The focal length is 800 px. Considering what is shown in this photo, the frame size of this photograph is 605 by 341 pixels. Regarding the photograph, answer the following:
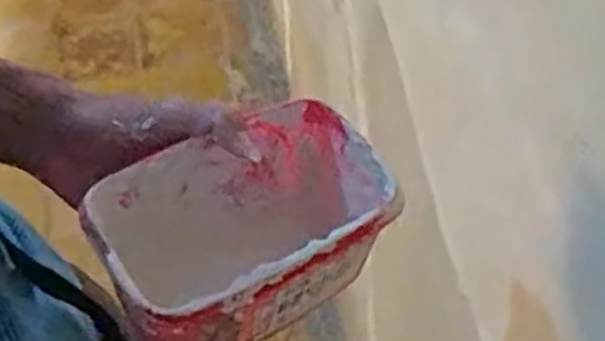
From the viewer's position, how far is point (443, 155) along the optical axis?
2.229ft

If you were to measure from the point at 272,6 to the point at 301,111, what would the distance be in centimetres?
157.6

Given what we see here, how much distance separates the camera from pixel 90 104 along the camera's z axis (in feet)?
1.49

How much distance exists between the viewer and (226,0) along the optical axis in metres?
2.07

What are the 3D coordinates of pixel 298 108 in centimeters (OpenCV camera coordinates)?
(-0.2, -3.7, 47.7)

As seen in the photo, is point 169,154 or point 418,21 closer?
point 169,154

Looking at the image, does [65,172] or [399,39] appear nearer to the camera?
[65,172]

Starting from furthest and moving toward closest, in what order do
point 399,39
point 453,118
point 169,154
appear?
point 399,39 > point 453,118 > point 169,154

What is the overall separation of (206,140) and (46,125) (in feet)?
0.31

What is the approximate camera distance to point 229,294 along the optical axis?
1.275 ft

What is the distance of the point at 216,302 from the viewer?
386 millimetres

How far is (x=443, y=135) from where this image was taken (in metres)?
0.68

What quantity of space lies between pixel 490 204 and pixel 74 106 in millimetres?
294

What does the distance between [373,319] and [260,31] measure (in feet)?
3.28

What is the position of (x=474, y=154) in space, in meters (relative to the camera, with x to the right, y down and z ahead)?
(0.132, -0.012, 0.611)

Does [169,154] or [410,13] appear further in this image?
[410,13]

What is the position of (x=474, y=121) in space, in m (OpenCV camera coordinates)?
(0.132, -0.038, 0.608)

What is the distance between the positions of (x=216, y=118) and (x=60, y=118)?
3.56 inches

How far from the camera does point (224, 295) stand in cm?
38.7

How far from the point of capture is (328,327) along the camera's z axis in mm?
1525

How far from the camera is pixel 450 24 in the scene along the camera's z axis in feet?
2.00

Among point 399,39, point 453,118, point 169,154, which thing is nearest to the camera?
point 169,154

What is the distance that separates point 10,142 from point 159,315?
0.511 feet
